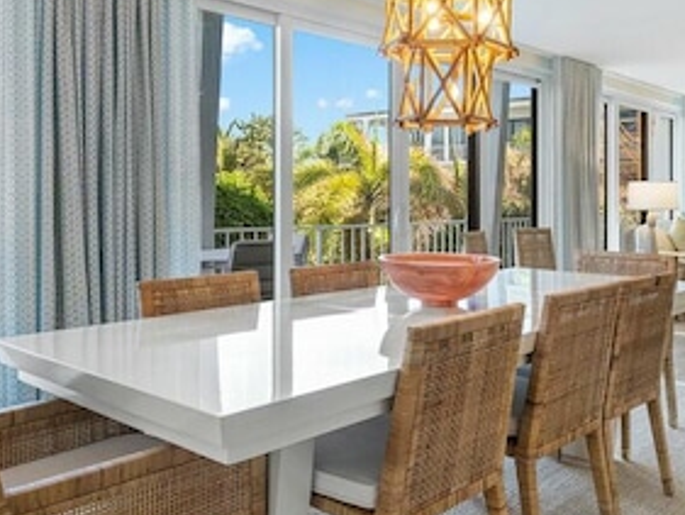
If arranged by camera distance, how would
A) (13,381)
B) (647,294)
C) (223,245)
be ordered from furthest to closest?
(223,245) → (13,381) → (647,294)

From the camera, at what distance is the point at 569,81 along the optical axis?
6.29 meters

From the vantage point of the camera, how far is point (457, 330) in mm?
1649

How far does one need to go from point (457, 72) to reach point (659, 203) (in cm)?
574

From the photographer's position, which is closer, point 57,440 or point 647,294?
point 57,440

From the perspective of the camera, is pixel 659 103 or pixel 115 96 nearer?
pixel 115 96

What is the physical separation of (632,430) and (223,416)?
2718mm

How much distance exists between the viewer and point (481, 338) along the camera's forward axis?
1.73 metres

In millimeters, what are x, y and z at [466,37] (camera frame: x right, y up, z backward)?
(392, 688, -2221)

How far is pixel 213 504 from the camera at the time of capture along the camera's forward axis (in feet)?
5.58

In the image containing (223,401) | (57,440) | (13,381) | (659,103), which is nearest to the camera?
(223,401)

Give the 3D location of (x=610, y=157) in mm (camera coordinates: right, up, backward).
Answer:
(3005, 1117, -7776)

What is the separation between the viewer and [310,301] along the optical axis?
9.29 ft

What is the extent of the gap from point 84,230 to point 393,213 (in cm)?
230

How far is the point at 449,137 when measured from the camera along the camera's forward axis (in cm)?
590

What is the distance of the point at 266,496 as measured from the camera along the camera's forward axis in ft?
5.90

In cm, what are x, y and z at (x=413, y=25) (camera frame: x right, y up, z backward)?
(23, 73, -224)

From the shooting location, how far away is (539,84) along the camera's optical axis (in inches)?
249

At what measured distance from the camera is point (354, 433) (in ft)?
6.83

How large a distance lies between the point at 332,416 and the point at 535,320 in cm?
95

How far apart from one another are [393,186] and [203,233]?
1.39 m

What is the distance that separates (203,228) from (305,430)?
3053 millimetres

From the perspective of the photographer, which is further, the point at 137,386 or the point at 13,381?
the point at 13,381
